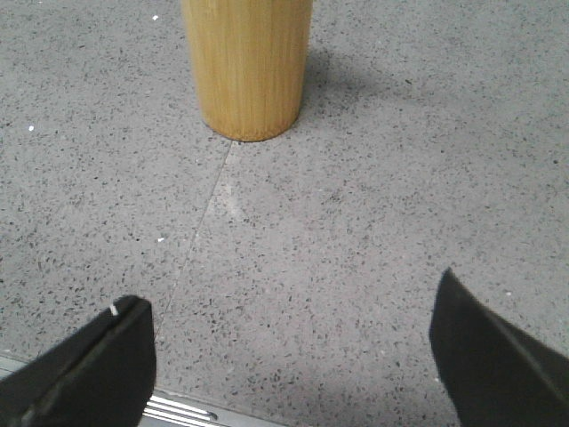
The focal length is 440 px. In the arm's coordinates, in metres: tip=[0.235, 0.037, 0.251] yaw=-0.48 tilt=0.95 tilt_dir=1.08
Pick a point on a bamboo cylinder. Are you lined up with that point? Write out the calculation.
Bamboo cylinder: at (247, 44)
Going straight down, the gripper lands at: (288, 411)
Gap right in the picture ≈ -0.022 m
Gap up in the picture ≈ 0.180 m
Picture right, in the arm's axes = (cos(yaw), sin(yaw)) = (cos(-0.48), sin(-0.48)) = (0.887, -0.462)
Picture up, in the arm's axes = (-sin(yaw), cos(yaw)) = (0.462, 0.887)
Move = gap right * picture right + gap up * picture up = -0.022 * (0.887, -0.462) + 0.180 * (0.462, 0.887) = (0.064, 0.170) m
Target = tip + move = (0.235, 0.037) + (0.064, 0.170) = (0.299, 0.207) m
Distance to move = sqrt(0.064^2 + 0.170^2) = 0.182 m
Lined up (within 0.02 m)? 0.182 >= 0.02, so no
